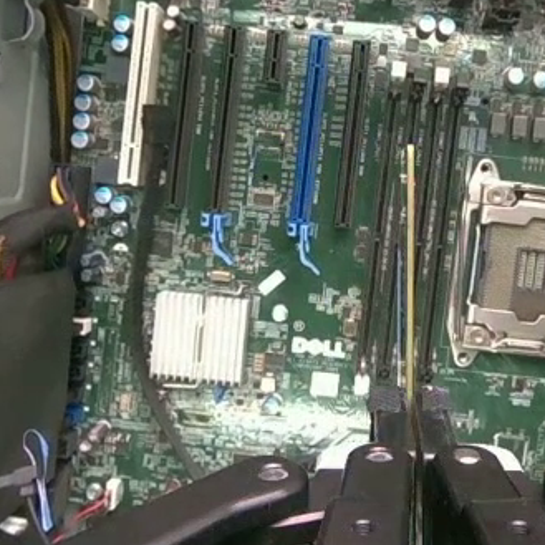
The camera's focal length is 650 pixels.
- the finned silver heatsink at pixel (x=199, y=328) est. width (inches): 1.8
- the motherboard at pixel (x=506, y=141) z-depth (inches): 12.6
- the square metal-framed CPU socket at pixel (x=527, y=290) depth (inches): 12.6
